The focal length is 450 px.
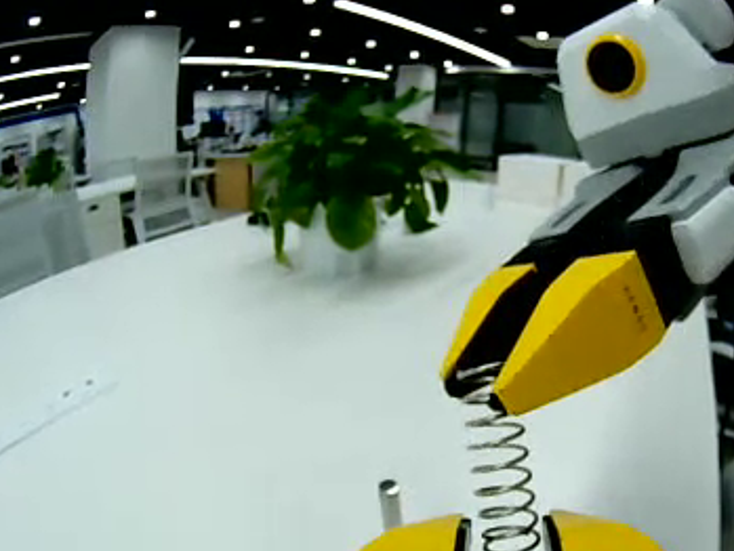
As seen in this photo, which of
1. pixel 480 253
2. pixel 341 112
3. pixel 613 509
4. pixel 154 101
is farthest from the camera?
pixel 154 101

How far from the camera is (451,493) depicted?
11.37 inches

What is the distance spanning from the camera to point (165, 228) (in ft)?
9.145

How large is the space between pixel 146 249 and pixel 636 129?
1060mm

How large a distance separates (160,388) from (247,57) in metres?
6.261

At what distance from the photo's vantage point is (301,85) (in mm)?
6145

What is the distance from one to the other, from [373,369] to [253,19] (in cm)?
597.7

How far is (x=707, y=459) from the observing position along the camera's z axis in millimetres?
267

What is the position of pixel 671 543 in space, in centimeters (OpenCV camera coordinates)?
(18.9, 18.0, 20.3)

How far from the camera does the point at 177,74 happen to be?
16.295 ft

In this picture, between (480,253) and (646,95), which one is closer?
(646,95)

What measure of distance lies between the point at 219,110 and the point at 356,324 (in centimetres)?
601.3

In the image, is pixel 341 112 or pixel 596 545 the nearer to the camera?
pixel 596 545

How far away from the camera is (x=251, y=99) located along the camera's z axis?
595.3 cm

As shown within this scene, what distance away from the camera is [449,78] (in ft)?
18.550

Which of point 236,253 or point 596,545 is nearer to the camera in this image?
point 596,545

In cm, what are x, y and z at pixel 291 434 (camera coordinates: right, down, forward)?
(-7.0, 13.2, 36.4)

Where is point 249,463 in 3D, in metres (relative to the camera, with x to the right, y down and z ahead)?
(-0.103, 0.145, 0.331)

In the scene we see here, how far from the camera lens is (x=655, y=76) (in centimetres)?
13.4

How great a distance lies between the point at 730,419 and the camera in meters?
0.781

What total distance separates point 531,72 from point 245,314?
572.4cm

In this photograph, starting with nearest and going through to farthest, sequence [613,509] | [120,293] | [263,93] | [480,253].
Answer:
[613,509] → [120,293] → [480,253] → [263,93]

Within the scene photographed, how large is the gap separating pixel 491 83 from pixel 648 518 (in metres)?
5.870
